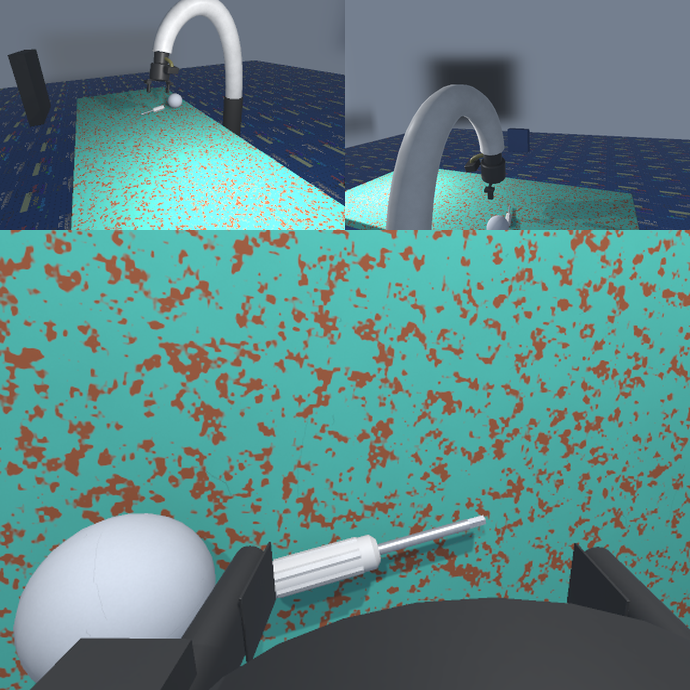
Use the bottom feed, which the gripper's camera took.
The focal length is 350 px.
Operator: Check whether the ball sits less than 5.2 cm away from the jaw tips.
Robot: nope
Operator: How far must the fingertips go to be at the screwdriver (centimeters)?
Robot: 9.3
